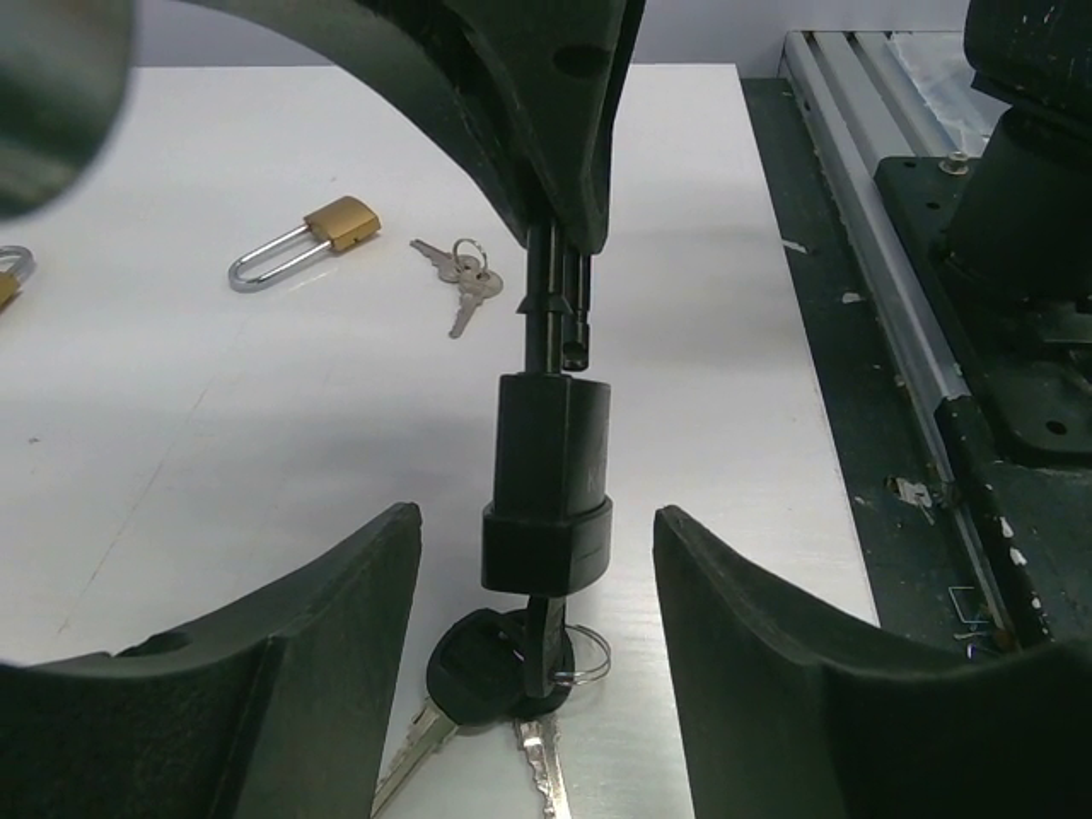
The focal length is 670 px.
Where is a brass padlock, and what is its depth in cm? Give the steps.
Position in the image: (347, 220)
Edges: (229, 282), (371, 211)
Apparent size = √((371 - 229)² + (282 - 211)²) = 159 px
True size ≈ 7.4 cm
Distance from the camera = focal length · true size / apparent size = 670 · 7.4 / 159 = 31.2 cm
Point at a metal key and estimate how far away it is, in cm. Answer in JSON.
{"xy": [536, 734], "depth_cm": 17.2}
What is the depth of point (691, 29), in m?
0.495
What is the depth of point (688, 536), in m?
0.118
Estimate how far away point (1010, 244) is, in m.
0.248
